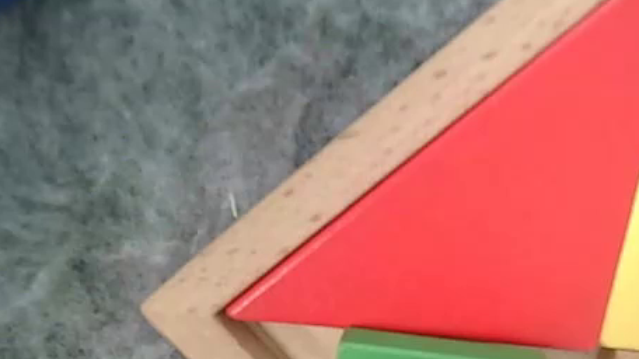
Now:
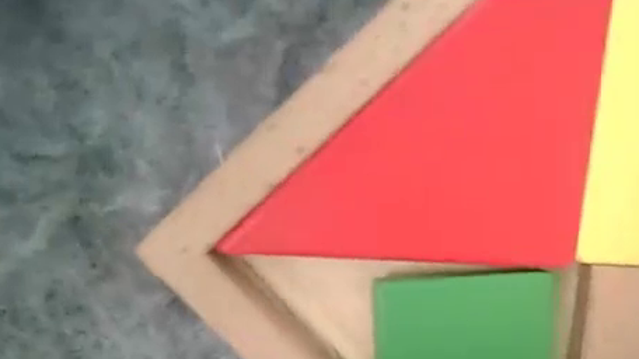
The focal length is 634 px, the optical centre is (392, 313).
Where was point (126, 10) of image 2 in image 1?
[138, 51]
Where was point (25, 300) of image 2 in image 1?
[26, 342]
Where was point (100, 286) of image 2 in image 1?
[102, 333]
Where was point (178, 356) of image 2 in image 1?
out of view
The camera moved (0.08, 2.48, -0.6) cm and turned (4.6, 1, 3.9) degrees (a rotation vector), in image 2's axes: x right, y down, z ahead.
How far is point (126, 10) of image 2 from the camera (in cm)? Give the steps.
Match in image 1: (138, 51)
Lens distortion: small
Without the rotation = (138, 51) rotated by (-4.6, -1, -3.9) degrees = (117, 125)
Disparity in y = 125 - 10 = 115 px
Pixels from centre = 125 - 313 = -188 px
Depth = (focal length * move down - pixels from centre * move ahead) / disparity = (634 * 2.48 - (-188) * (-0.6)) / 115 = (1572.32 - 112.8) / 115 = 1459.52 / 115 = 12.7 cm
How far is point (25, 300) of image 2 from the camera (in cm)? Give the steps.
Match in image 1: (26, 342)
Lens distortion: small
Without the rotation = (26, 342) rotated by (-4.6, -1, -3.9) degrees = (13, 420)
Disparity in y = 420 - 300 = 120 px
Pixels from centre = 420 - 313 = 107 px
Depth = (focal length * move down - pixels from centre * move ahead) / disparity = (634 * 2.48 - 107 * (-0.6)) / 120 = (1572.32 - (-64.2)) / 120 = 1636.52 / 120 = 13.6 cm
